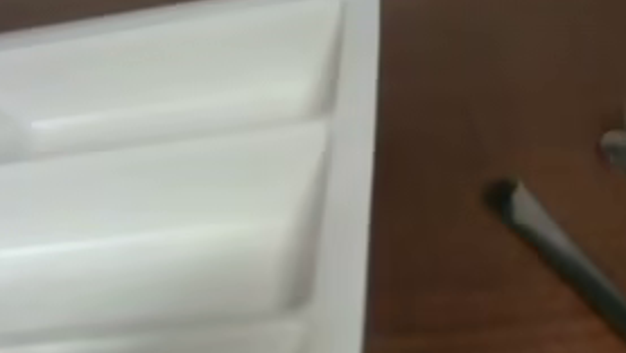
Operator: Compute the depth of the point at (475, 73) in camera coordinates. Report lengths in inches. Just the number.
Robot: 15.4
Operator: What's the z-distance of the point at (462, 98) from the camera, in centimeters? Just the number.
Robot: 38.0
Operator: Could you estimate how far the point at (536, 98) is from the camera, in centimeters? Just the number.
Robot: 36.5
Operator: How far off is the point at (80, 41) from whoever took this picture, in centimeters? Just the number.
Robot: 41.4
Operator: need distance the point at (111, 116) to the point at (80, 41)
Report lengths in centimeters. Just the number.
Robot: 4.8
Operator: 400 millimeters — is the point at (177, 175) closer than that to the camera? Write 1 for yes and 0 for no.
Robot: 1
